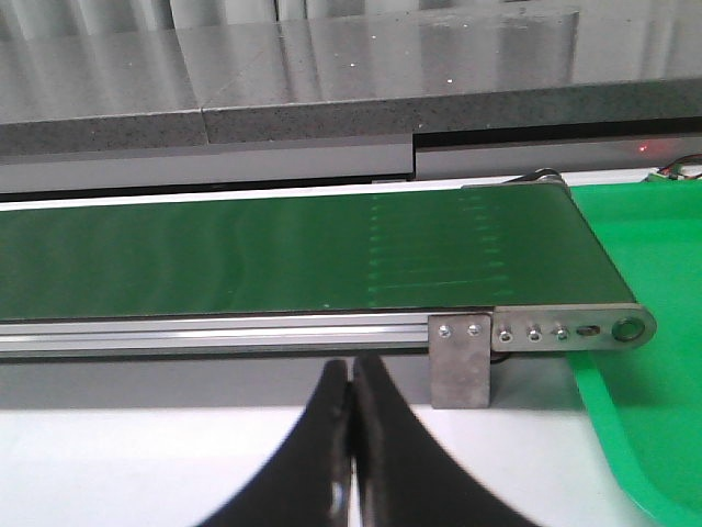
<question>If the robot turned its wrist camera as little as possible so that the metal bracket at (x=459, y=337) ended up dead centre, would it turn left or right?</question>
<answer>Right.</answer>
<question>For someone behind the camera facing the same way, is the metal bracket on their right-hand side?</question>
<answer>Yes.</answer>
